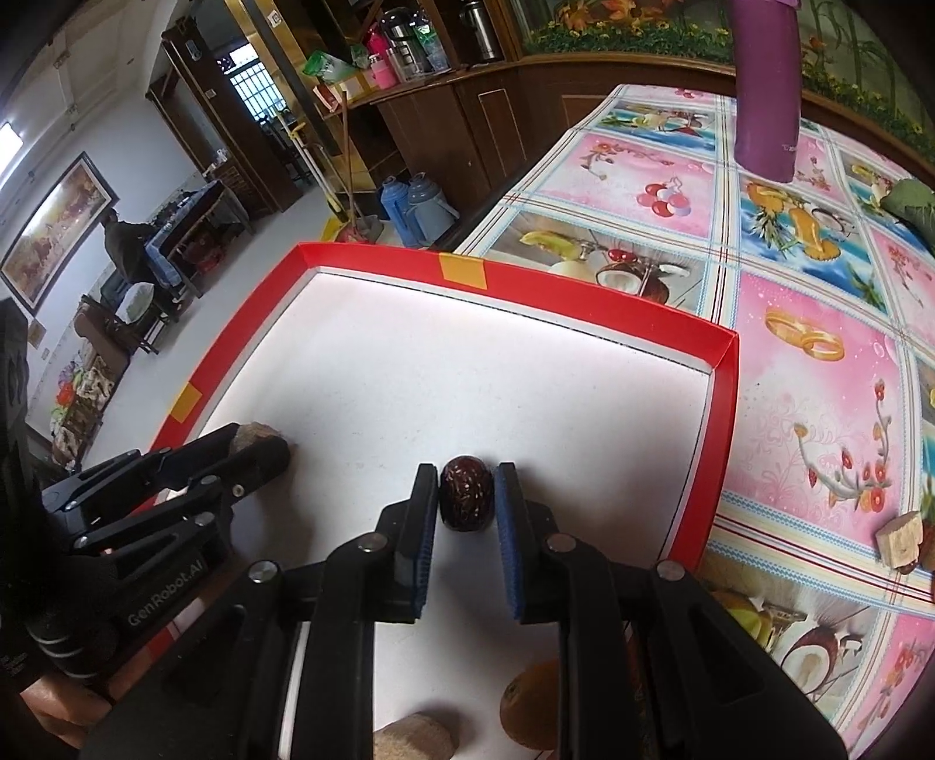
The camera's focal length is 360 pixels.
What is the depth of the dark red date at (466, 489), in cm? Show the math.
True span ~ 2.6 cm
Endpoints: (466, 455), (466, 532)
Apparent span = 532 - 455 = 77 px
Depth = focal length * true span / apparent span = 360 * 2.6 / 77 = 12.2 cm
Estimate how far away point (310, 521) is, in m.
0.138
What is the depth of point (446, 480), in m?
0.117
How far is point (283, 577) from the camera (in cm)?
6.4
